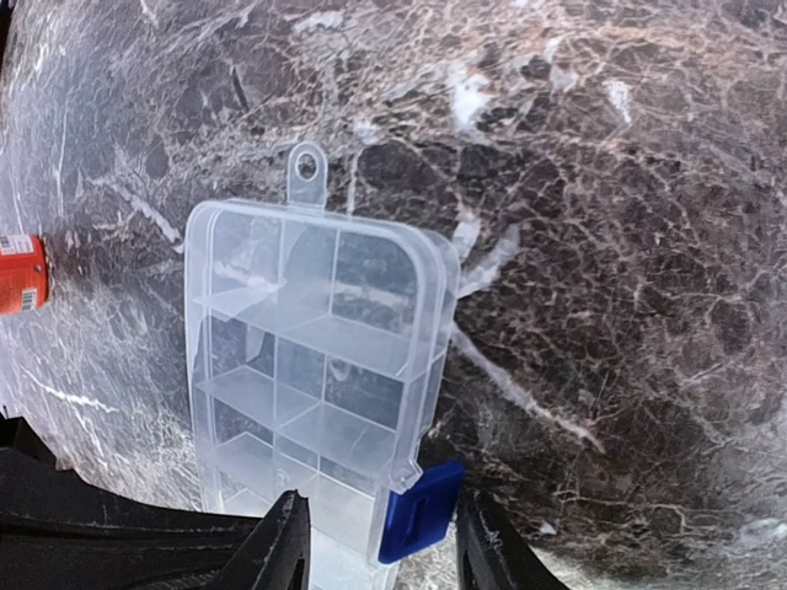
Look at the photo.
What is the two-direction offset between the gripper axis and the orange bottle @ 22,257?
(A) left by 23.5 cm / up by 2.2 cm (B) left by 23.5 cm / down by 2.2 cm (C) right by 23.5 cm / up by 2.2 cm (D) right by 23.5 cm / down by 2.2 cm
A
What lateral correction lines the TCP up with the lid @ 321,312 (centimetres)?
left by 1.6 cm
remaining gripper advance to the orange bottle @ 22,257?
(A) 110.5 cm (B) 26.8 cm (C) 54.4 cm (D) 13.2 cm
D
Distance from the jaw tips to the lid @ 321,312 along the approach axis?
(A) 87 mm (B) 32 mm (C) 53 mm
B
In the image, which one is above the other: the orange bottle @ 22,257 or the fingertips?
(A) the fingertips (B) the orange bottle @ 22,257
B
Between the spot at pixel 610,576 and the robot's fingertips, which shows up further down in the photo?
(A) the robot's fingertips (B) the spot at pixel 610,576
B
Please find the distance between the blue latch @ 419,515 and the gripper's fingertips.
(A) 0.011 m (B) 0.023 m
A
